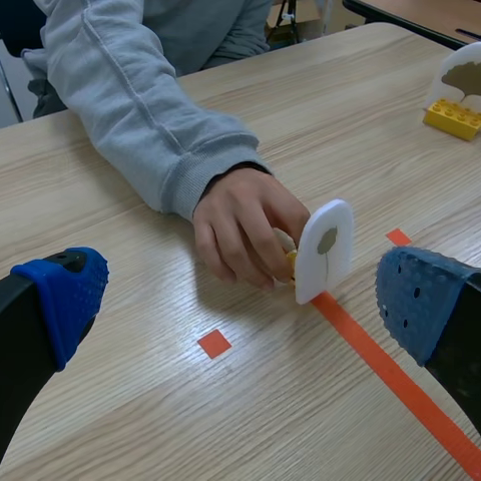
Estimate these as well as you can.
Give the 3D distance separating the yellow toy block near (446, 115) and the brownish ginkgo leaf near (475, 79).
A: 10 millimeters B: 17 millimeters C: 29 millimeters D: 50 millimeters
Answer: D
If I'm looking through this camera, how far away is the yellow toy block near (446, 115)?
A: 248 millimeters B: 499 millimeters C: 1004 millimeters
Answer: B
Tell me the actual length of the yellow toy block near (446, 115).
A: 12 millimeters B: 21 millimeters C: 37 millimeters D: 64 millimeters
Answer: D
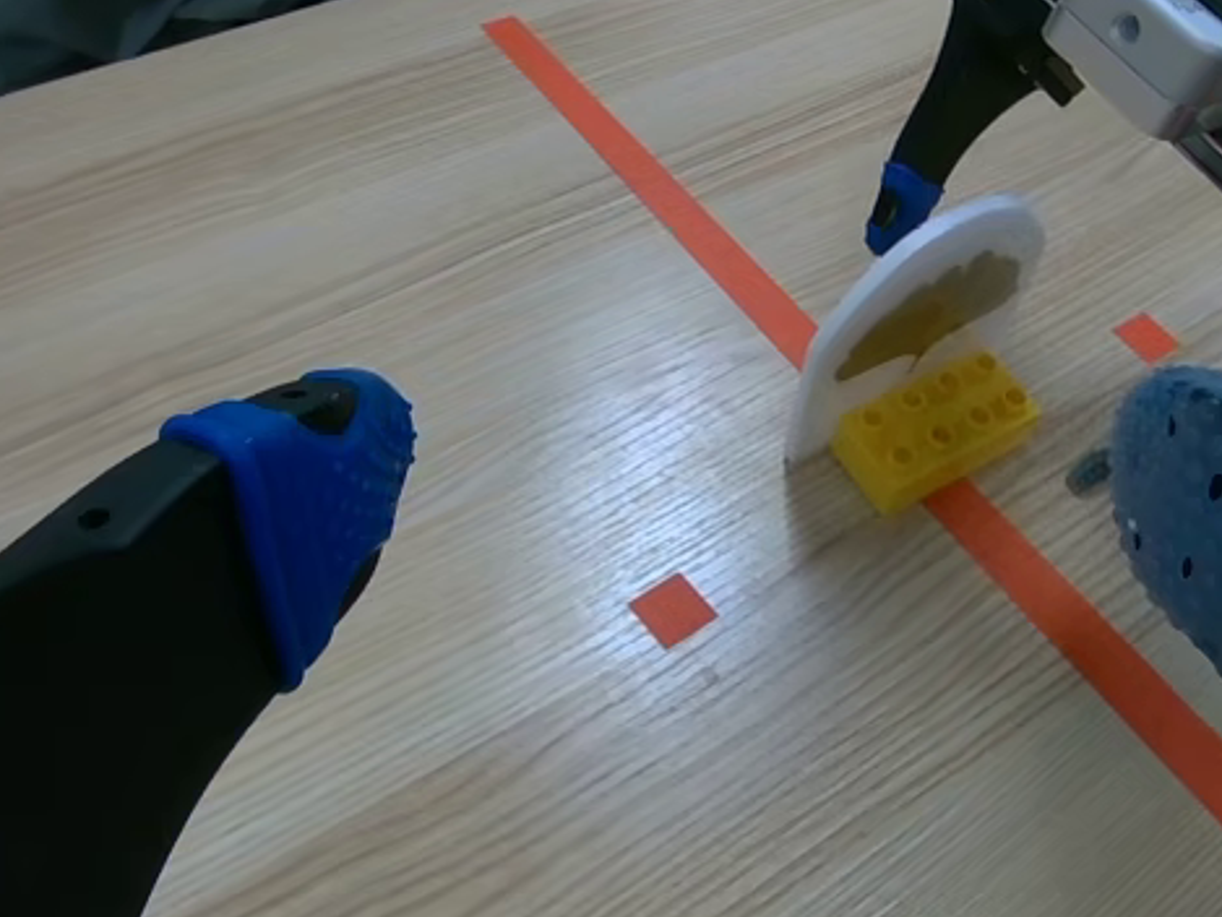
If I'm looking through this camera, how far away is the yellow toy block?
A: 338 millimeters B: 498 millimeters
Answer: A
